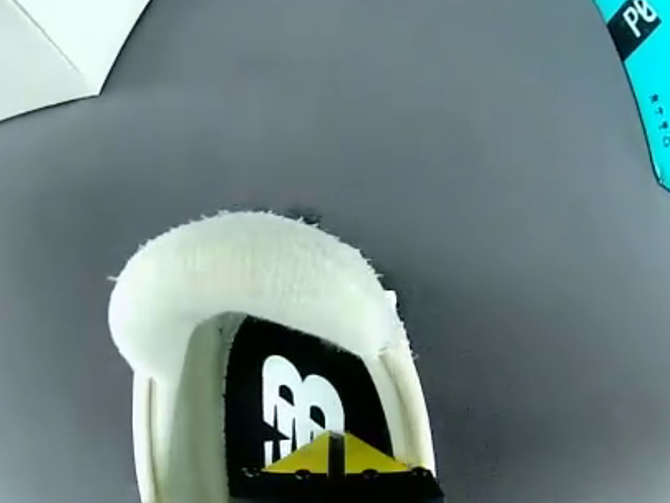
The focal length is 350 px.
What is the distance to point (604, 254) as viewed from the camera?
0.553 feet

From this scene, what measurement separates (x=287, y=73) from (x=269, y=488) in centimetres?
19.1

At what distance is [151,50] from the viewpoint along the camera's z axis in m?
0.179

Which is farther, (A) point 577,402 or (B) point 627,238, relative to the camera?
(B) point 627,238

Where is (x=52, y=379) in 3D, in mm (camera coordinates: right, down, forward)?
(-164, 65, 141)

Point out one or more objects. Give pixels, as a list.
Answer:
- black insole [279,395]

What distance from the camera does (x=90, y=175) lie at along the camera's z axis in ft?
0.533

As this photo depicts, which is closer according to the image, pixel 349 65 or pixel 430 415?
pixel 430 415

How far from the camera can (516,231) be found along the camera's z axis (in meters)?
0.167

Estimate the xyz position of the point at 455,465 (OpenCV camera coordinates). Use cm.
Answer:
(6.2, 10.6, 14.4)

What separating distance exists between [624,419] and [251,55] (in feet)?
1.072

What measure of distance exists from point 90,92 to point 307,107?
0.471 feet

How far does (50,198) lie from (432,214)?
0.220m

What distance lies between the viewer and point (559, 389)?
15.3 cm

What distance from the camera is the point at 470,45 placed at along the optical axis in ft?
0.620

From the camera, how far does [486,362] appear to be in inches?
6.05

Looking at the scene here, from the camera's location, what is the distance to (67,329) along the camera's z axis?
14.7 centimetres
